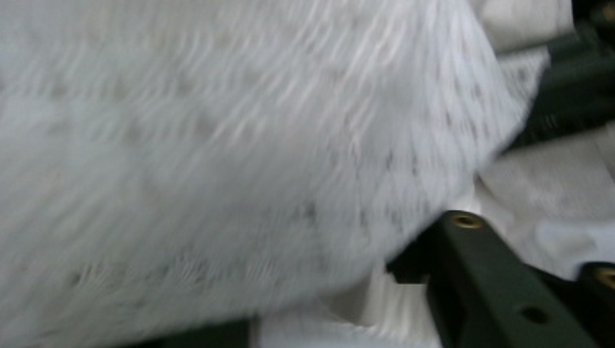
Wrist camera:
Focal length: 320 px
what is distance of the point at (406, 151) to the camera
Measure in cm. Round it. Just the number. 9
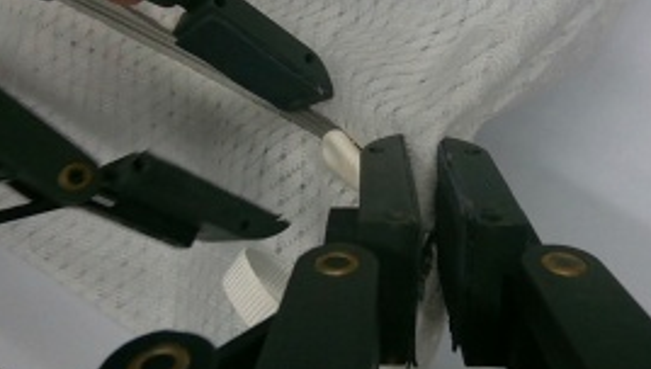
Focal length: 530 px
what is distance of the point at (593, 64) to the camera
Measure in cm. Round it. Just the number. 16
